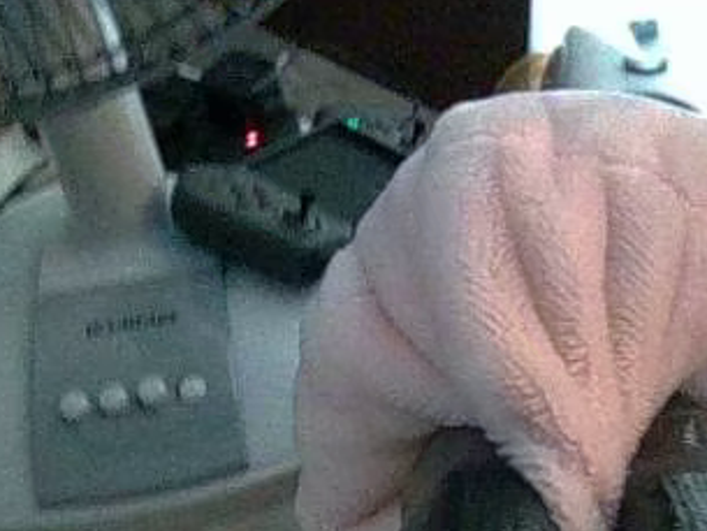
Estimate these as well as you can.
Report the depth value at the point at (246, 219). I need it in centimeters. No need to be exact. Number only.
53
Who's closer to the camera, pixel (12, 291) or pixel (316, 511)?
pixel (316, 511)
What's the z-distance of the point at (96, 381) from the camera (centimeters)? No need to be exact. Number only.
49
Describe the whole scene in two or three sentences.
A large pinkish, wrinkled shape that looks like skin seen very close up fills the right side of the photo. On the left, a grey appliance base with a row of buttons sits on a pale surface, with dark equipment showing small red and green lights behind it. The picture is grainy and a little blurry.
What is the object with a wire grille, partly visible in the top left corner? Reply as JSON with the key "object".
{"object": "electric fan"}
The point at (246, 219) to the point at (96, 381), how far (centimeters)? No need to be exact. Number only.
11
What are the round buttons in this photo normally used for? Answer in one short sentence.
They are pressed to control the appliance they are on.
